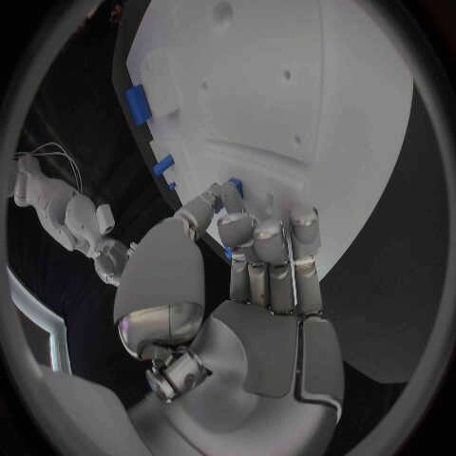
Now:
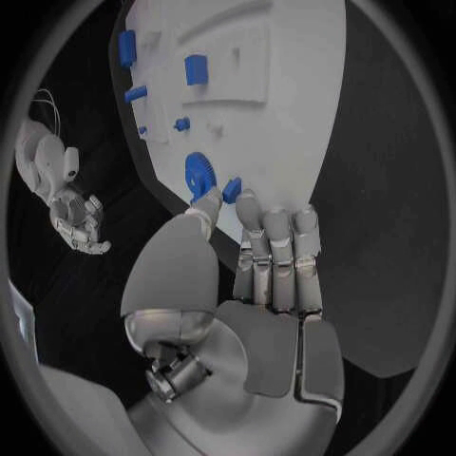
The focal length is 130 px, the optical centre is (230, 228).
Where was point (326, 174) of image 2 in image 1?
[328, 276]
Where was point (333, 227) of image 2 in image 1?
[331, 298]
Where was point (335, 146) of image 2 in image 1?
[337, 268]
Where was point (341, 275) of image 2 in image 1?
[337, 318]
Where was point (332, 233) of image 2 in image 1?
[330, 300]
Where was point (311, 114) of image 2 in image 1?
[323, 252]
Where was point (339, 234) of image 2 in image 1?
[335, 302]
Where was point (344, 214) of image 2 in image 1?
[338, 295]
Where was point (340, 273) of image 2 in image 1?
[336, 317]
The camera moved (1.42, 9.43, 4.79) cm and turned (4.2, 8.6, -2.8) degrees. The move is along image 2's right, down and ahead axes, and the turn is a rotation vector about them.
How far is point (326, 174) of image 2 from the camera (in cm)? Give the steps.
In image 1: (328, 276)
Lens distortion: too large to triangulate
Depth ≈ 8.5 cm
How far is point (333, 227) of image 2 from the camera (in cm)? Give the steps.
In image 1: (331, 298)
Lens distortion: too large to triangulate
Depth ≈ 10.1 cm
